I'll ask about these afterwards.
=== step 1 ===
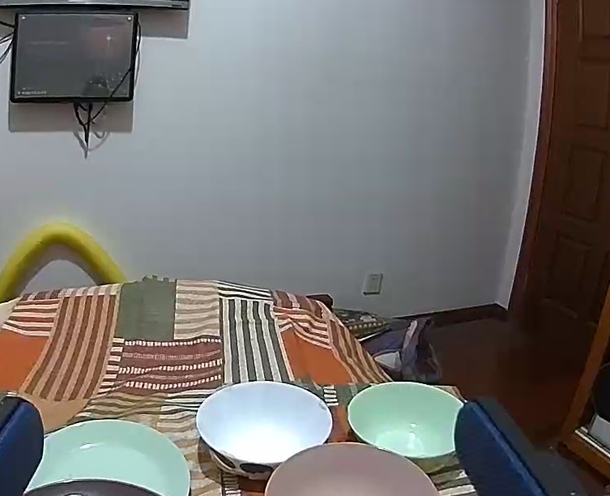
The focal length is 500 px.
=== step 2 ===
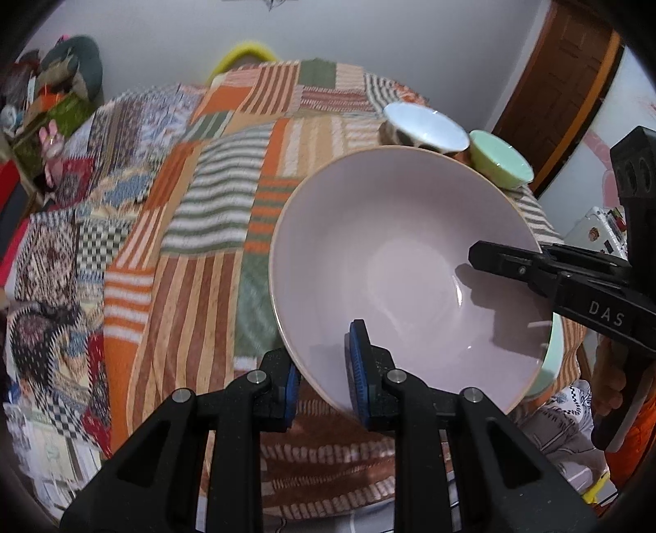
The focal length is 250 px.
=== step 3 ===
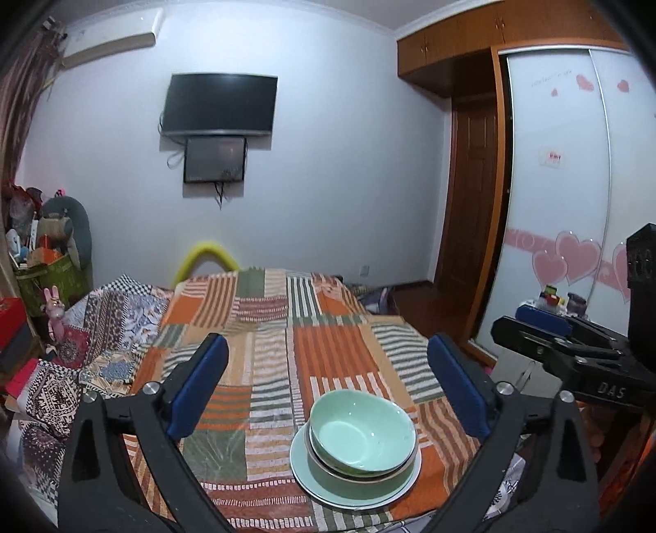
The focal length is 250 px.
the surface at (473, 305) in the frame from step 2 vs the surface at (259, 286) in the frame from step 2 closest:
The surface at (473, 305) in the frame from step 2.
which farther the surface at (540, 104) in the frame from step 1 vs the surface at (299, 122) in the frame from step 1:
The surface at (540, 104) in the frame from step 1.
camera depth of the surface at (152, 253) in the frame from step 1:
1.70 metres.
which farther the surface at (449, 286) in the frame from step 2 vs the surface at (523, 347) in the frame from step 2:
The surface at (449, 286) in the frame from step 2.
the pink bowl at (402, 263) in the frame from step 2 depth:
0.16 metres.
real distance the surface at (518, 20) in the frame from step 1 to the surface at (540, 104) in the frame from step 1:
0.43 metres.
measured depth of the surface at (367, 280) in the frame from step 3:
2.24 metres.
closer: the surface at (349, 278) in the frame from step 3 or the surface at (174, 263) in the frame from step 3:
The surface at (174, 263) in the frame from step 3.
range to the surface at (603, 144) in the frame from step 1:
1.83 metres.
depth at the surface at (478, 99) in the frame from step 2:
1.52 metres.
